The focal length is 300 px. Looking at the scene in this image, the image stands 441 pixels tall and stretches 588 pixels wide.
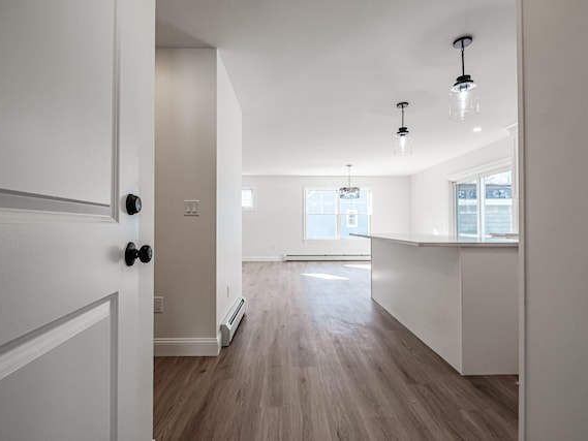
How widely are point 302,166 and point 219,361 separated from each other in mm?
5601

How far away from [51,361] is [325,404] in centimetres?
146

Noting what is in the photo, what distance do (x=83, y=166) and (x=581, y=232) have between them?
123 cm

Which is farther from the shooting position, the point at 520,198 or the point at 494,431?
the point at 494,431

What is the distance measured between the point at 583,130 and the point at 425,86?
8.23 feet

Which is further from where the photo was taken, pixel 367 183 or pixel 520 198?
pixel 367 183

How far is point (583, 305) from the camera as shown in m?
0.79

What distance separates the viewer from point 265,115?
3764 millimetres

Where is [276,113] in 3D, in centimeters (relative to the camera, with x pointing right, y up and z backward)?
(-22, 134, -370)

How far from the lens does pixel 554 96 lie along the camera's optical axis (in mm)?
876

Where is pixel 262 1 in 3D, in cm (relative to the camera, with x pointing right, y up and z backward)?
(-19, 135, -183)

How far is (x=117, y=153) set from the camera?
2.46 ft

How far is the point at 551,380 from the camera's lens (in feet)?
2.93

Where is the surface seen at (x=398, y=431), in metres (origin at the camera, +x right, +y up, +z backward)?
(0.50, -1.01, -1.41)

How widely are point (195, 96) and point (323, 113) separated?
1.86 metres

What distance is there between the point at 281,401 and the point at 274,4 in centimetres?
237

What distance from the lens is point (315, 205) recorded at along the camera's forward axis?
8512 mm

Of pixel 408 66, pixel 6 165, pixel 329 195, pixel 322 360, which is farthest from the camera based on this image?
pixel 329 195

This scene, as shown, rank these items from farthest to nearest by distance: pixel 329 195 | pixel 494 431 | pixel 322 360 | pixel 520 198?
pixel 329 195 → pixel 322 360 → pixel 494 431 → pixel 520 198

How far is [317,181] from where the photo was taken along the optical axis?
848 centimetres

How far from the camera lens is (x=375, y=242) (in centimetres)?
390

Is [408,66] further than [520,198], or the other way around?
[408,66]

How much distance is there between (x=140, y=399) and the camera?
105 centimetres
